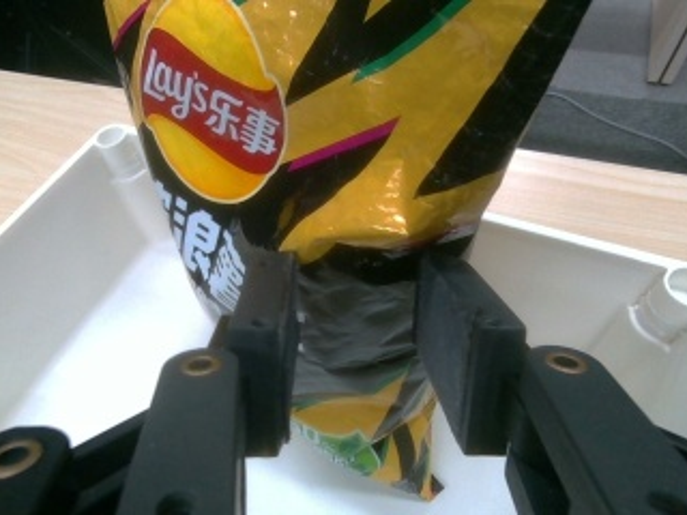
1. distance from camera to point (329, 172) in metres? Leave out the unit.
0.088
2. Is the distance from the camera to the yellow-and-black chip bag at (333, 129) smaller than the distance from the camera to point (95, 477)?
nope
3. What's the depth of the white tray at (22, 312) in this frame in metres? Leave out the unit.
0.230
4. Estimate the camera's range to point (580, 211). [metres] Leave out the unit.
0.294
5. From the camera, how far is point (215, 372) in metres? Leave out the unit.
0.065
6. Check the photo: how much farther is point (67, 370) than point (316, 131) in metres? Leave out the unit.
0.165
